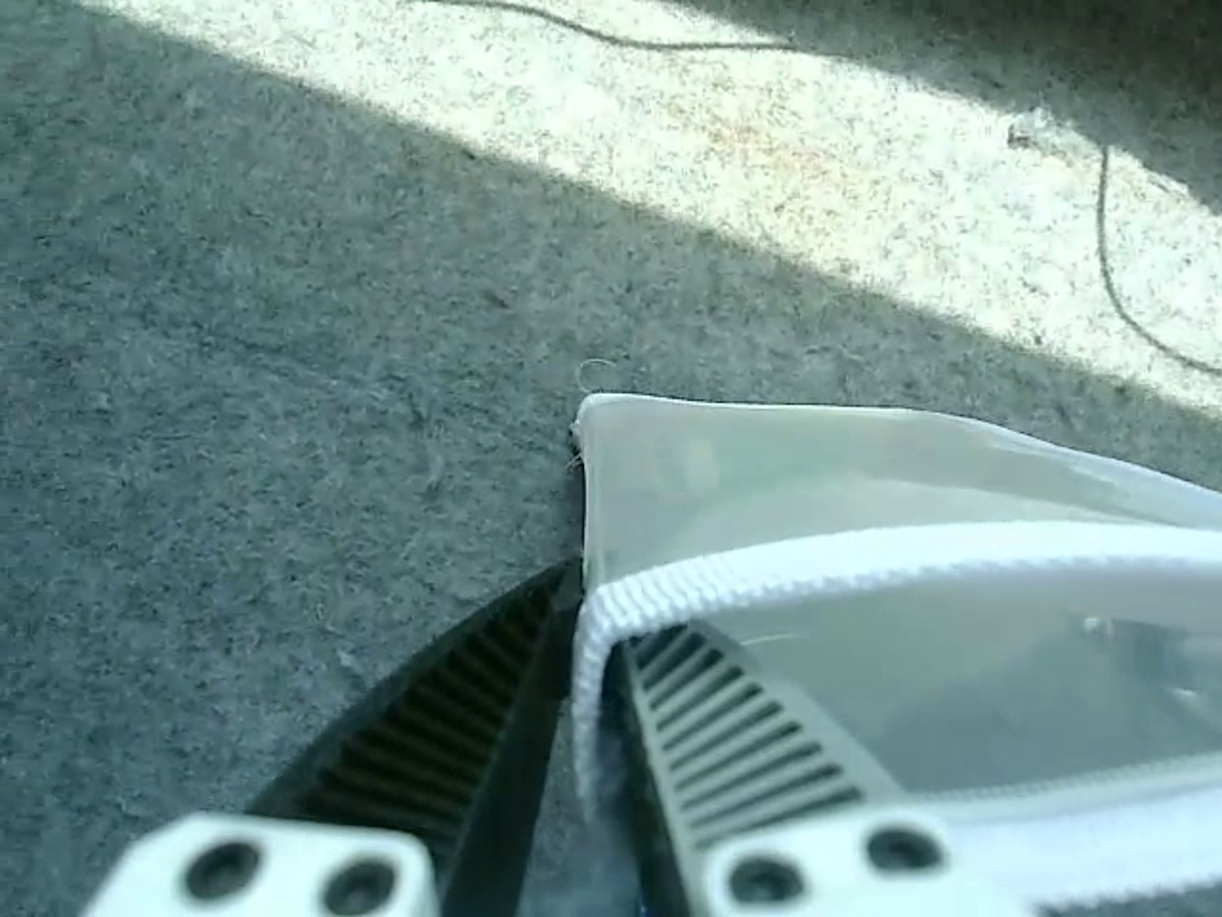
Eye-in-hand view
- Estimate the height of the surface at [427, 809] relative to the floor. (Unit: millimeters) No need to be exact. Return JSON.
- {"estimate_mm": 207}
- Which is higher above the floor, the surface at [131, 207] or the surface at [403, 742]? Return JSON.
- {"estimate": "surface at [403, 742]"}
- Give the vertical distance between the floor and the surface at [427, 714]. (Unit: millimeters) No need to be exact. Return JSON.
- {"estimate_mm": 193}
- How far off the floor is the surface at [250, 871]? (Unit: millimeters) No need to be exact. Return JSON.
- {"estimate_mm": 218}
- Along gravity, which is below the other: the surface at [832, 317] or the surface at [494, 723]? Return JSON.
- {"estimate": "surface at [832, 317]"}
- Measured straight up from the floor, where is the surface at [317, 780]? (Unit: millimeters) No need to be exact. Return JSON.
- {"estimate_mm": 205}
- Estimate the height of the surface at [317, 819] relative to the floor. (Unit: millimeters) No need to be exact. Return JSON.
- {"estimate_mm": 210}
